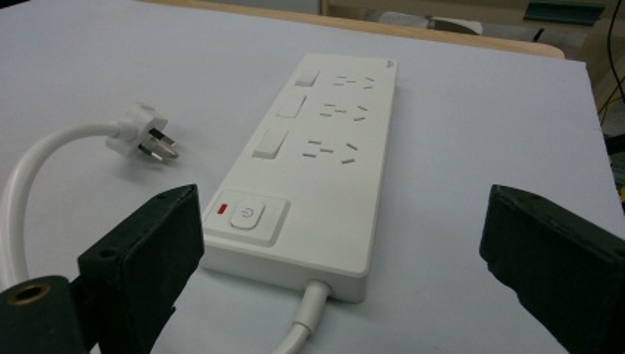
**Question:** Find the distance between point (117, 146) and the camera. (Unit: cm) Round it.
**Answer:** 20

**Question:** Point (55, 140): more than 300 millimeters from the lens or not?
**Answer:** no

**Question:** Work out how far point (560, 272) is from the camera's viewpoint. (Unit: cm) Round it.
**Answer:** 7

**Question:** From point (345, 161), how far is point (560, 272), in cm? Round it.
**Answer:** 12

